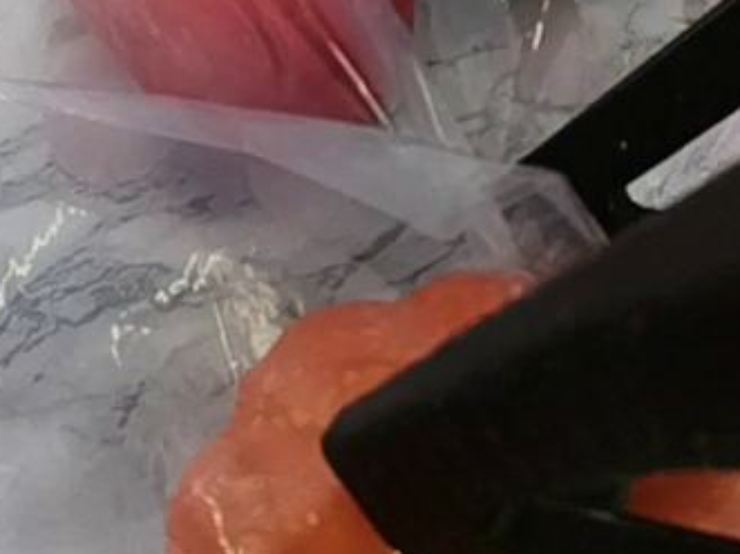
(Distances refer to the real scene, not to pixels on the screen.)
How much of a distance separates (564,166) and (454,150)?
2.05 inches

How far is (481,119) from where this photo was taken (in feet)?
0.464

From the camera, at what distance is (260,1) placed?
10.0 centimetres

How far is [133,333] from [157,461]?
21 millimetres

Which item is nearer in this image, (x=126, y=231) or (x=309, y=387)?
(x=309, y=387)

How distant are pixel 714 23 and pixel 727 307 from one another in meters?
0.053

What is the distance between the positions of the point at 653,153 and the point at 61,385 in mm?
97

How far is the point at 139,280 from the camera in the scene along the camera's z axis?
0.124m

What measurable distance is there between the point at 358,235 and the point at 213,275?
26 mm

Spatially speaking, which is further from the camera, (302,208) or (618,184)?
(302,208)

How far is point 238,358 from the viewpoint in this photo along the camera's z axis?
0.406 feet

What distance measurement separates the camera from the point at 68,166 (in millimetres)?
127

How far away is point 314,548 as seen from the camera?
7.5cm

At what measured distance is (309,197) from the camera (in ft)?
0.435

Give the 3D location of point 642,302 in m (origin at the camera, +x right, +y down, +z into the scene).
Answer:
(0.012, 0.001, 0.032)

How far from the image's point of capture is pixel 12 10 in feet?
0.434

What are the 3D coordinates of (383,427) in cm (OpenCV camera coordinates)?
(0.1, 1.1, 5.3)

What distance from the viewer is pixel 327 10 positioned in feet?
0.338

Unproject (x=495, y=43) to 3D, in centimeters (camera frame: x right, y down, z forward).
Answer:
(2.5, -4.7, 14.6)

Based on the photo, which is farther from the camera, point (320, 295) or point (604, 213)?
point (320, 295)
